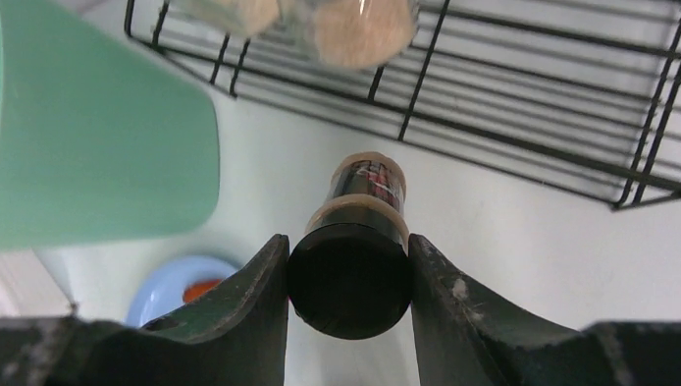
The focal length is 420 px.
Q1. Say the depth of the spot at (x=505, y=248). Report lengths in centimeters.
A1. 40.5 centimeters.

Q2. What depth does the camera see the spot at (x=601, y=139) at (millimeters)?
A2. 386 millimeters.

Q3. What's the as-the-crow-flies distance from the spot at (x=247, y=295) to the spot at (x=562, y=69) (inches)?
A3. 16.3 inches.

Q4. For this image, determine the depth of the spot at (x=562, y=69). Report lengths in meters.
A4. 0.401 meters.

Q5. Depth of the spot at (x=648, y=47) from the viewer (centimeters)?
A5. 37.9 centimeters.

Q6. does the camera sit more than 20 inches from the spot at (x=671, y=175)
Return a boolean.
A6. False

